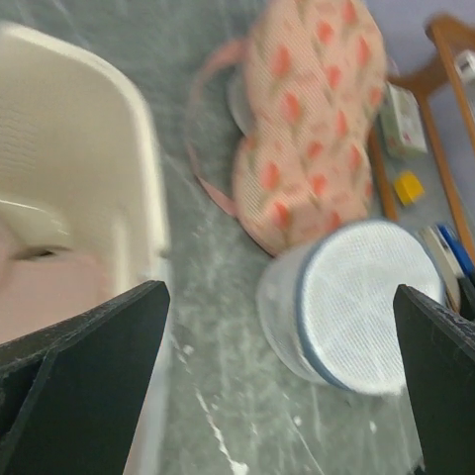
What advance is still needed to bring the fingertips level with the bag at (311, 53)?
Estimated 34.5 centimetres.
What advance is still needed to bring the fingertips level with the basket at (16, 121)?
Estimated 15.5 centimetres.
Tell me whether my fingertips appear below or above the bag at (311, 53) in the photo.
In the photo, the fingertips are below the bag at (311, 53).
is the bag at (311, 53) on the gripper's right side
Yep
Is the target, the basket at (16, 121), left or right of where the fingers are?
Left, I think.
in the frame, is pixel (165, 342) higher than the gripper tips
Nope.
